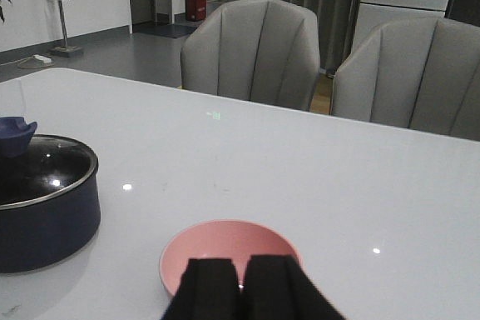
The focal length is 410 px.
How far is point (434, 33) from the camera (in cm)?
117.1
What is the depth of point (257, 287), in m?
0.100
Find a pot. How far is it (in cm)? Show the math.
Position in the image: (35, 211)
Endpoints: (34, 122), (34, 268)
Size in pixels = 268 − 122 = 146 px
Real size ≈ 15.9 cm
Distance from the camera = focal length × real size ÷ size in pixels = 410 × 15.9 ÷ 146 = 44.7 cm
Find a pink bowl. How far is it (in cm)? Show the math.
Position in the image: (236, 240)
Endpoints: (160, 262), (290, 242)
Size in pixels = √((290 − 160)² + (262 − 242)²) = 132 px
Real size ≈ 13.1 cm
Distance from the camera = focal length × real size ÷ size in pixels = 410 × 13.1 ÷ 132 = 40.7 cm
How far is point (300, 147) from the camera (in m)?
0.751
